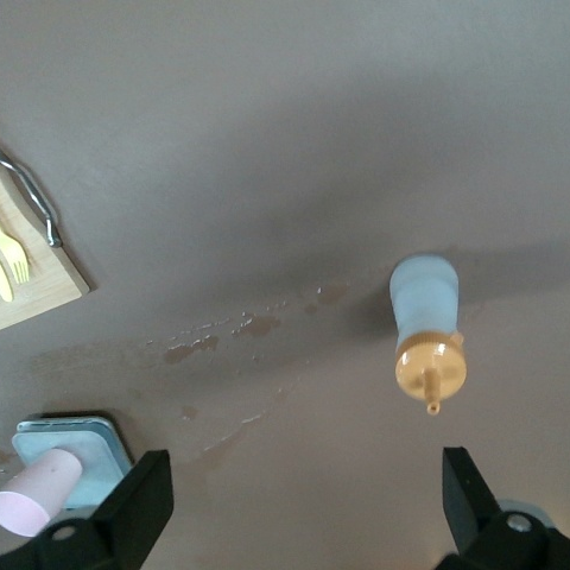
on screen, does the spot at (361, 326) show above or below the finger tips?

above

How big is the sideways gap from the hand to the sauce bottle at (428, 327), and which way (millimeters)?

83 millimeters to the right

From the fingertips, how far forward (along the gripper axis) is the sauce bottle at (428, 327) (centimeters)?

19.9 centimeters

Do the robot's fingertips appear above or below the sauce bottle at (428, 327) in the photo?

below

